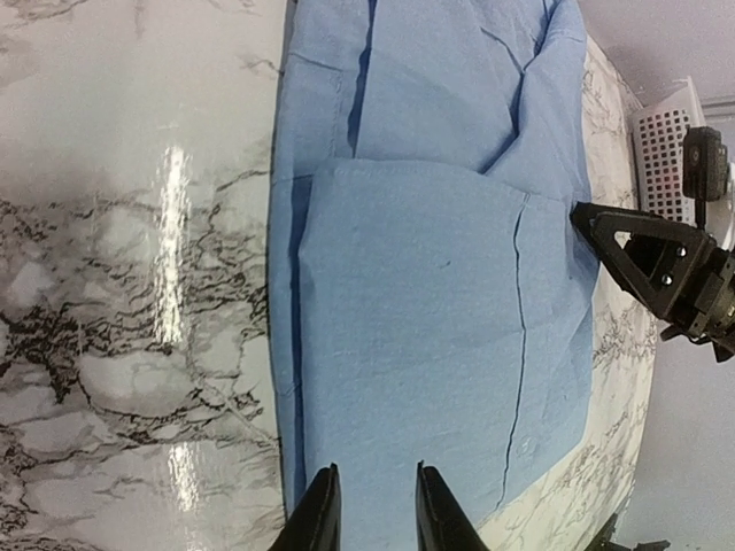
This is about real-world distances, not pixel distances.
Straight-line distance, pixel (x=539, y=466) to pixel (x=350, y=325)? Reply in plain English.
Roughly 19.0 cm.
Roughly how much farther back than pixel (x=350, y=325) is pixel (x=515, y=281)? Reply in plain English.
Pixel (x=515, y=281) sits 5.5 cm further back.
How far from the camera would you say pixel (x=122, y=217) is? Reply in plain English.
That's 10.6 cm.
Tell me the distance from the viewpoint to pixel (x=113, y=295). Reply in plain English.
10.5 cm, roughly.
